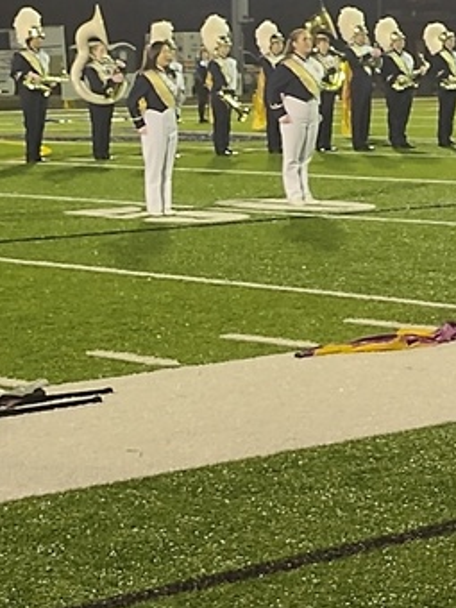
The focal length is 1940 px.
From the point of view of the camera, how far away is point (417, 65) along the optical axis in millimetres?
24565

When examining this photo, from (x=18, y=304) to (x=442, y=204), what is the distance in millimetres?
6022

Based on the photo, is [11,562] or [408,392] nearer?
[11,562]

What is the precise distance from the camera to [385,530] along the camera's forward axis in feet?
16.0

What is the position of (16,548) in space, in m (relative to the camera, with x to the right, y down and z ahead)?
(-0.51, 0.59, 4.73)

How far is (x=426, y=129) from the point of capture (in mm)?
28161

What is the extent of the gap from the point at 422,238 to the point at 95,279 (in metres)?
2.75

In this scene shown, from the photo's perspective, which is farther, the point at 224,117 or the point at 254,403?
the point at 224,117

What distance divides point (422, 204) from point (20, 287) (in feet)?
17.7

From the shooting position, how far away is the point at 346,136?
84.3 feet

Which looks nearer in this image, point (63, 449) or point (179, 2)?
point (63, 449)

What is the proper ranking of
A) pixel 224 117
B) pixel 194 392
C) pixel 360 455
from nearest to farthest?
1. pixel 360 455
2. pixel 194 392
3. pixel 224 117

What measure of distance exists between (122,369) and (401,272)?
3.38 m

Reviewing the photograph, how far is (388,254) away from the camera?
11452 mm

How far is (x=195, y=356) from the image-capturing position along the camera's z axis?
786cm

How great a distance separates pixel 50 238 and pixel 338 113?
1721 centimetres

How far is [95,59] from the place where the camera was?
20876 mm

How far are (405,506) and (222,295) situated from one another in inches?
184

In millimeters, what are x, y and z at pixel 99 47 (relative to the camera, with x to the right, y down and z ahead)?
(-1398, -2790, 20995)

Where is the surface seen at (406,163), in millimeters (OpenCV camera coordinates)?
(1844, -1449, 20076)

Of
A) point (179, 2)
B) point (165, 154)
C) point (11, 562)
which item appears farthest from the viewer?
point (179, 2)

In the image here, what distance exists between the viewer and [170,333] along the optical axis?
846 centimetres

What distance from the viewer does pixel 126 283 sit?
10258 mm
